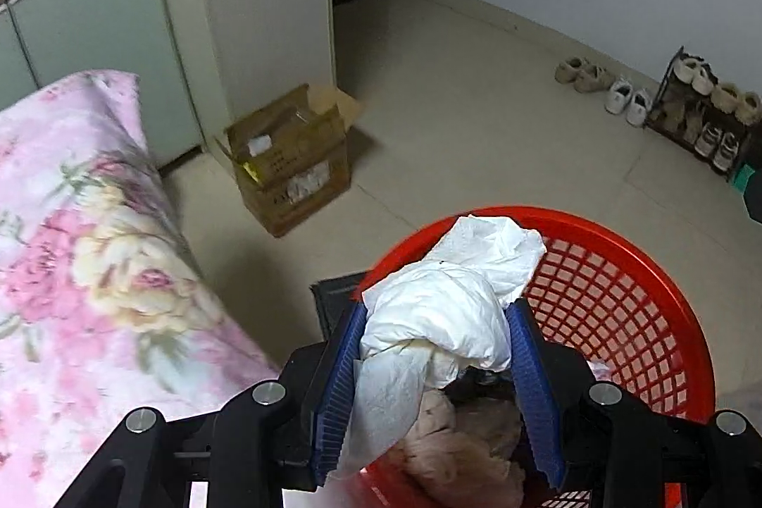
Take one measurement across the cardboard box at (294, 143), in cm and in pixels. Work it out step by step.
Physical span ≈ 30.1 cm
Opposite edges: (271, 101), (328, 204)
Span in pixels = √((328 - 271)² + (204 - 101)²) = 118 px
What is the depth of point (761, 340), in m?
0.92
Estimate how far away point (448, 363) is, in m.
0.11
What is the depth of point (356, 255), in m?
1.04
